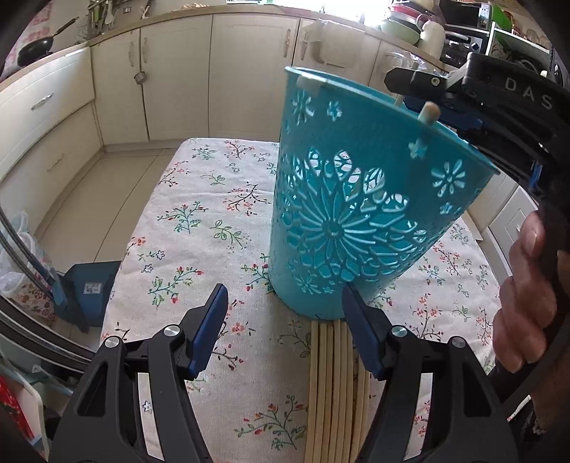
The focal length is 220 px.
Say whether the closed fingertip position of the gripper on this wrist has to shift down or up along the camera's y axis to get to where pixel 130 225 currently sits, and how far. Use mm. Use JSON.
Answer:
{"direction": "up", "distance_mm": 60}

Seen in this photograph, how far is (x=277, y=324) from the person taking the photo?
163 millimetres

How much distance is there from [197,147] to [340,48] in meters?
0.723

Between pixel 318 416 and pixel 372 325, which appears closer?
pixel 372 325

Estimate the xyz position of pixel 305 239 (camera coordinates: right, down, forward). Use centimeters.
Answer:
(1.1, 0.4, 11.4)

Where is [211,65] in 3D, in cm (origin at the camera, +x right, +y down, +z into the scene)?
(-31.8, -73.6, 72.5)

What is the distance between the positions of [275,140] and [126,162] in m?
0.844

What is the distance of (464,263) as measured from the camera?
23.7cm

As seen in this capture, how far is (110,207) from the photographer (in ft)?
2.434

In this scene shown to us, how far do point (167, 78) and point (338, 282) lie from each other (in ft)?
3.700

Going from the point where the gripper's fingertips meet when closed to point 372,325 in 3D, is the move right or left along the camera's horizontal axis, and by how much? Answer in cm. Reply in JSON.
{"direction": "right", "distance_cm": 3.7}

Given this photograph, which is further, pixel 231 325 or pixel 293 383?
pixel 231 325

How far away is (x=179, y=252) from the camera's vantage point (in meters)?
0.188

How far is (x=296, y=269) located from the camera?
13.4 centimetres

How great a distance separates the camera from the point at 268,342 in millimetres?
152

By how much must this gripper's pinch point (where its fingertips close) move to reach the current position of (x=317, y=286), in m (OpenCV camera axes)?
(0.021, -0.001, 0.002)

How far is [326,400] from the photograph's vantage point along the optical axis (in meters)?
0.123

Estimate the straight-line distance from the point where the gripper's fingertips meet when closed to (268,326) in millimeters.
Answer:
50

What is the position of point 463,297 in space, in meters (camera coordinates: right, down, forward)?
(0.228, 0.083, 0.199)

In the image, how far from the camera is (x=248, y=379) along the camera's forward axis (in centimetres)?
13.0

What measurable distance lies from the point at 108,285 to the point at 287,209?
0.709 meters

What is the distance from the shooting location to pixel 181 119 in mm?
917

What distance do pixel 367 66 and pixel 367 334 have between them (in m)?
1.077

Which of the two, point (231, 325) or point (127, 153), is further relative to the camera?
point (127, 153)

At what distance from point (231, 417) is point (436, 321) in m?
0.212

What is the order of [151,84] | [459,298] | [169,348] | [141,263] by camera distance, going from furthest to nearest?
[151,84], [459,298], [141,263], [169,348]

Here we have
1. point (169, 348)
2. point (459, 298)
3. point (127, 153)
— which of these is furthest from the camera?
point (127, 153)
